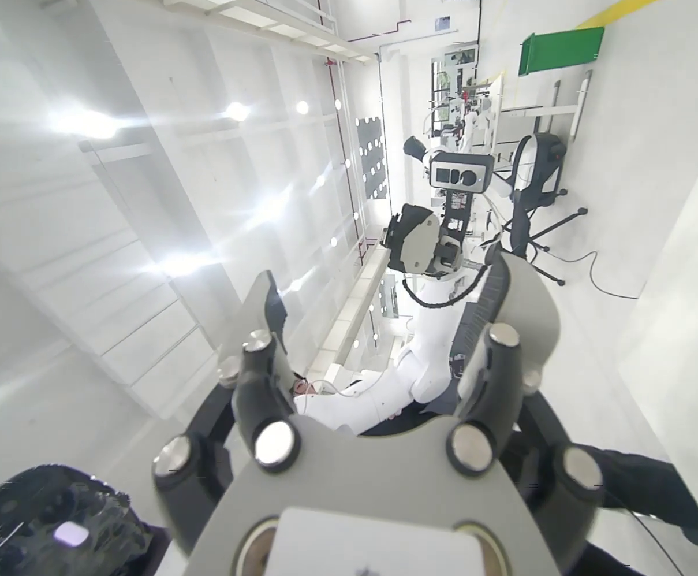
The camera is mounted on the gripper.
The distance from the camera to the spot at (316, 301) is 7.71 metres.
Out of the spot at (226, 237) and the spot at (675, 355), the one further from the camera is the spot at (226, 237).
Of the spot at (111, 127) and the spot at (369, 130), the one sitting further away is the spot at (369, 130).
The spot at (90, 185) is at a depth of 4.97 metres.
The photo places the spot at (120, 379) at a depth of 6.00 metres.
Measured point to point, the spot at (316, 301) and the spot at (120, 379) are 4.31 metres apart.
The real-world distance between the spot at (90, 185) and the spot at (369, 130) is approximately 6.56 metres.
